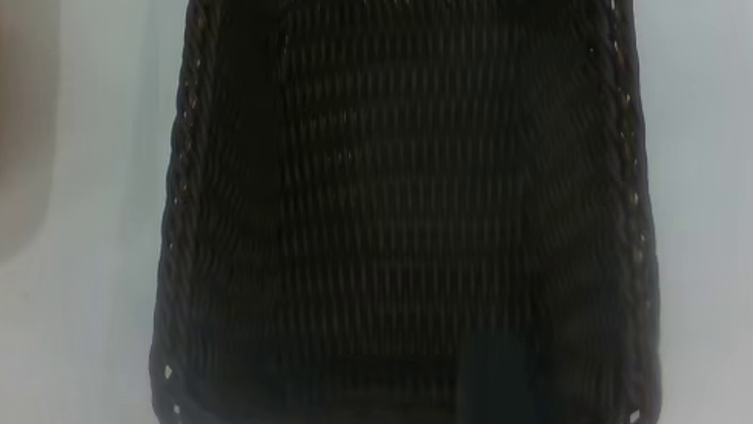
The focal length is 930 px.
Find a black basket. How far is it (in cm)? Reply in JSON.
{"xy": [406, 166], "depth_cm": 48.6}
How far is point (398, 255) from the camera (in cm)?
46.6
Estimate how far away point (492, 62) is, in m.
0.506
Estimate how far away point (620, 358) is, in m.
0.359
